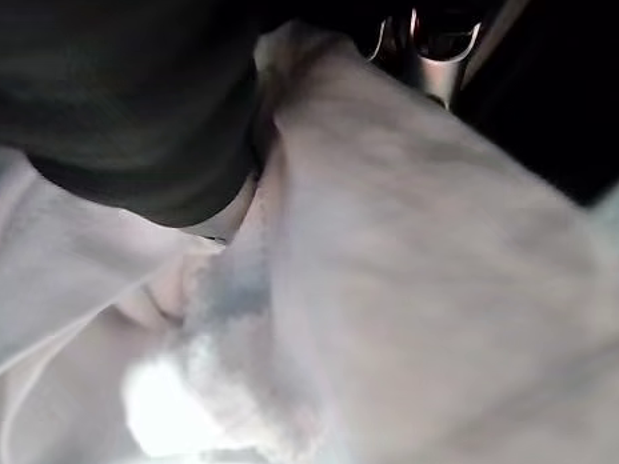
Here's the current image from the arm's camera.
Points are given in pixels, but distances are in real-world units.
As the crow flies, point column 116, row 104 to point column 78, row 128 is 0.008m.
As the crow flies, point column 74, row 86 to point column 108, row 88 is 0.004m.
As the crow flies, point column 100, row 14 to point column 96, row 38 is 0.003m.
Point column 96, row 38 lies at roughly 0.048m from the camera.
The distance between the camera and point column 100, row 14 comes out to 0.046m.
